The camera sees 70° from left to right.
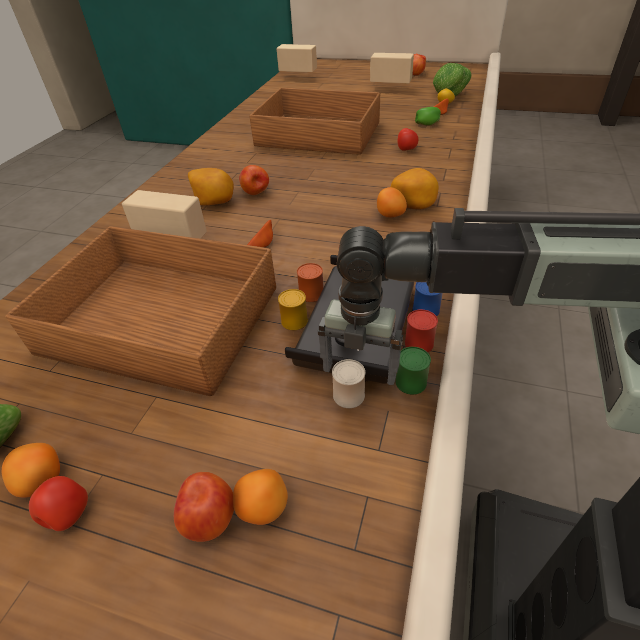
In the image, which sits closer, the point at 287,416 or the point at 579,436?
the point at 287,416

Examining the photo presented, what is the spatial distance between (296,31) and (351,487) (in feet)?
11.19

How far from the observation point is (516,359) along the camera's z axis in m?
2.32

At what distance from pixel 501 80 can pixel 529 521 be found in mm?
4570

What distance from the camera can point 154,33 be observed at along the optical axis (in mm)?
3877

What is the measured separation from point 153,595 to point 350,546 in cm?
36.6

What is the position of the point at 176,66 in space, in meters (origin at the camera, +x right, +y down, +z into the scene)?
(-1.251, -2.210, 4.011)

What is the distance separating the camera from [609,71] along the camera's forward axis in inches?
172.87

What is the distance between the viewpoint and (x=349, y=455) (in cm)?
101.4

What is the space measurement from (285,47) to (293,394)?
2647 millimetres

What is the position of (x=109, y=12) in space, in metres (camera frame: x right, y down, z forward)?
(-1.771, -2.587, 3.871)

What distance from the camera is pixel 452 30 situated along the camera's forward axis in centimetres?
304.9

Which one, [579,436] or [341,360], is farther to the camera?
[579,436]

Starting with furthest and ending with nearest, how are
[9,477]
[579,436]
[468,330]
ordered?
[579,436] → [468,330] → [9,477]

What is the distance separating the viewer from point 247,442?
105.1 cm

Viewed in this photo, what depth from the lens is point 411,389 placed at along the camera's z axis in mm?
1114

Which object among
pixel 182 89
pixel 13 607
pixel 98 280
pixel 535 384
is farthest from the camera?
pixel 182 89

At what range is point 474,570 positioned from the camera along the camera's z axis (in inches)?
56.91

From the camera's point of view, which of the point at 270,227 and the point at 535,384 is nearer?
the point at 270,227

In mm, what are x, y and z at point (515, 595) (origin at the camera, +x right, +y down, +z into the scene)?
(560, 789, 1318)

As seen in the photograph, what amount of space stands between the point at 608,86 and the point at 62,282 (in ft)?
16.73

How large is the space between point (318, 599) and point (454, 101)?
2.62 meters

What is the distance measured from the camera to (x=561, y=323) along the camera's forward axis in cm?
248.9
